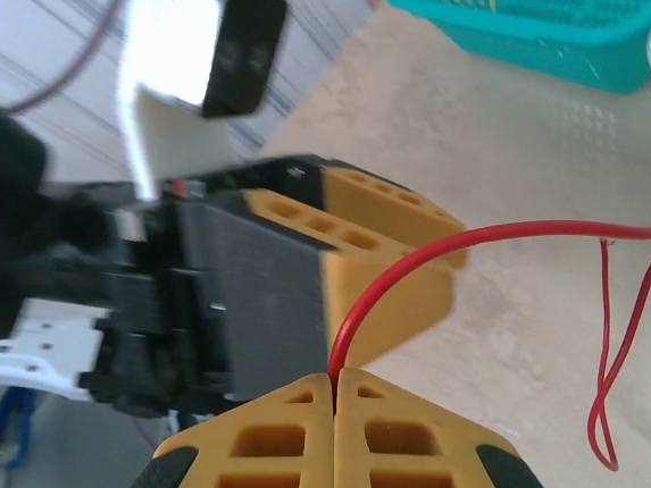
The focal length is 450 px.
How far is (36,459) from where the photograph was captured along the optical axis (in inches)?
26.44

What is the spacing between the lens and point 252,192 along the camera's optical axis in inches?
5.35

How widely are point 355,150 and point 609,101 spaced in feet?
0.85

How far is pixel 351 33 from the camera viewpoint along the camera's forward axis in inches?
27.58

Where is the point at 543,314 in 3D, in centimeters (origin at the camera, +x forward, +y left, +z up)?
(32.1, -15.8, -5.1)

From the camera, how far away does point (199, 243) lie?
128 mm

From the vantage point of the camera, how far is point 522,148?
15.31 inches

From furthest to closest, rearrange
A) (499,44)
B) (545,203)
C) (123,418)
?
(123,418), (499,44), (545,203)

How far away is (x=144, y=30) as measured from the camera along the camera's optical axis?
0.464 feet

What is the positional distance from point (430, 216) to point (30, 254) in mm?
158

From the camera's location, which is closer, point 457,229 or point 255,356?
point 255,356

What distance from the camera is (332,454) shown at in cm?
6.3

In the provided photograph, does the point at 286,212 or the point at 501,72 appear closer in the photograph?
the point at 286,212

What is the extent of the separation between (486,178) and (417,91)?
16.1cm

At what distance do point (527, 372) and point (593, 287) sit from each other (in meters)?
0.07

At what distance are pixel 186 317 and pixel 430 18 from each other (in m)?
0.35

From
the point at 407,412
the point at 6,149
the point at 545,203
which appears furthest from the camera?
the point at 545,203

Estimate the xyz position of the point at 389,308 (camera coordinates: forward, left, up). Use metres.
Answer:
(0.114, -0.016, -0.016)

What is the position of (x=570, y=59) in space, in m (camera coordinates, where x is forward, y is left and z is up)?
(0.332, -0.188, 0.141)

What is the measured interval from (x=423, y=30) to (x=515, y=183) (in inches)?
10.66

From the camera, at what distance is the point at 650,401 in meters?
0.26

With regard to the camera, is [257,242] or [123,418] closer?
[257,242]

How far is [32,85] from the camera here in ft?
1.75
